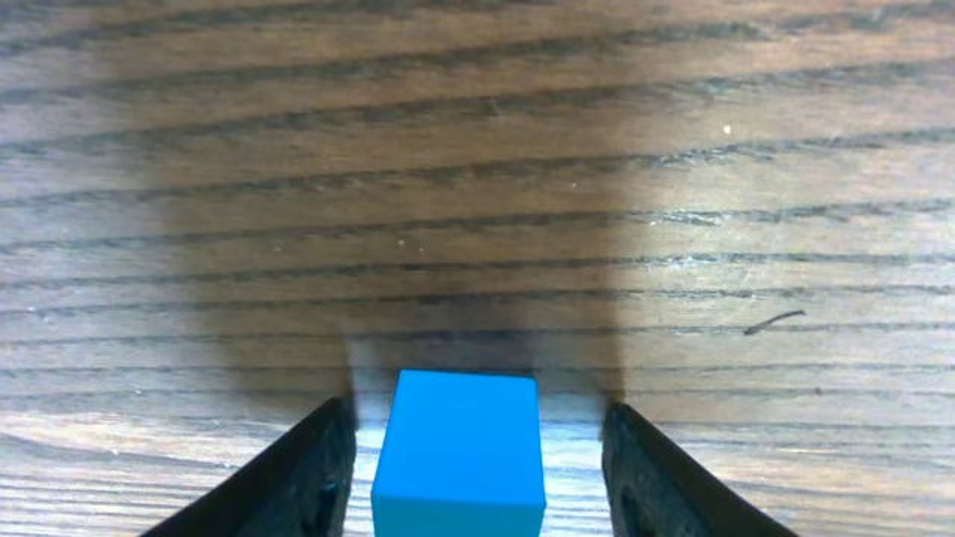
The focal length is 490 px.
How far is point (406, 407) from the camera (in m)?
0.084
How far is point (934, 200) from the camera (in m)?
0.073
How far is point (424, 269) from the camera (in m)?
0.083
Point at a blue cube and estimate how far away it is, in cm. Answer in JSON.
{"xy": [458, 478], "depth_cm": 7.4}
